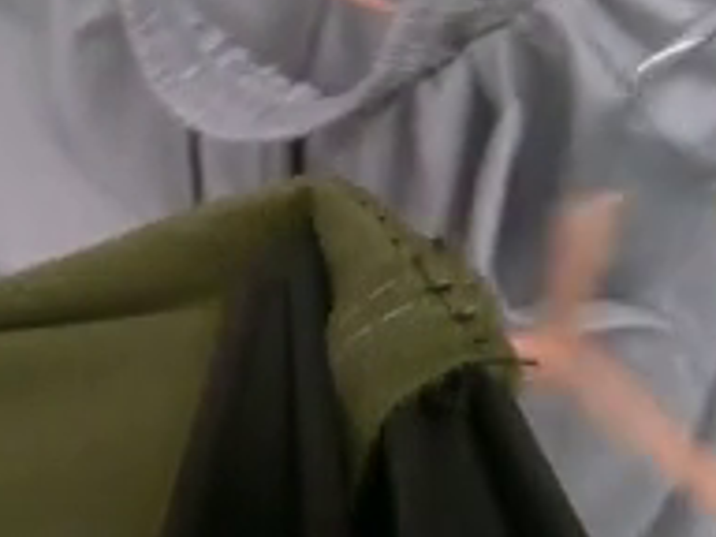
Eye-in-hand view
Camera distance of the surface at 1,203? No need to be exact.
63 centimetres or so.
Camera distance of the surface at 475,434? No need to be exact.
9 centimetres or so.
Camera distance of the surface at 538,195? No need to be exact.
44 centimetres or so.
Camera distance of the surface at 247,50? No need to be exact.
49 centimetres or so.
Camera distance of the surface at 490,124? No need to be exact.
42 centimetres or so.
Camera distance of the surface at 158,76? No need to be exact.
46 centimetres or so.
